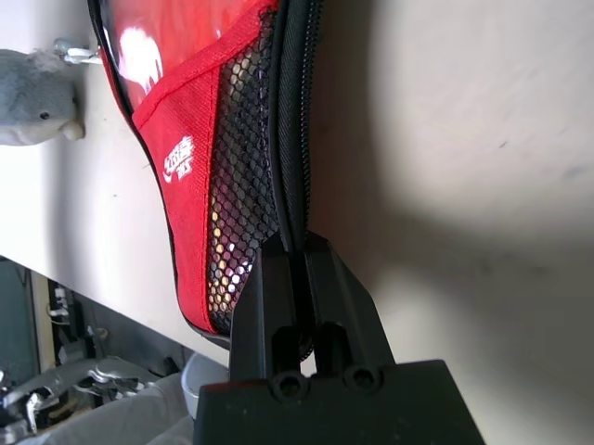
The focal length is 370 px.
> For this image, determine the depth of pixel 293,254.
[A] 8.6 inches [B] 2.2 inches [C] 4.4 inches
C
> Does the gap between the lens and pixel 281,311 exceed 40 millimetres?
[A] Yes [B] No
A
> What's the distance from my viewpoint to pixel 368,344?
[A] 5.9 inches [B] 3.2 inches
B
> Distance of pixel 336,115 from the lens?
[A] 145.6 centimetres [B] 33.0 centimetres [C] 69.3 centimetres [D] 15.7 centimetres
D
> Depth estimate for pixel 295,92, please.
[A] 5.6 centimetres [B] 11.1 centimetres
B
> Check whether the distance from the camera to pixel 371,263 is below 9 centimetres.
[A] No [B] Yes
A
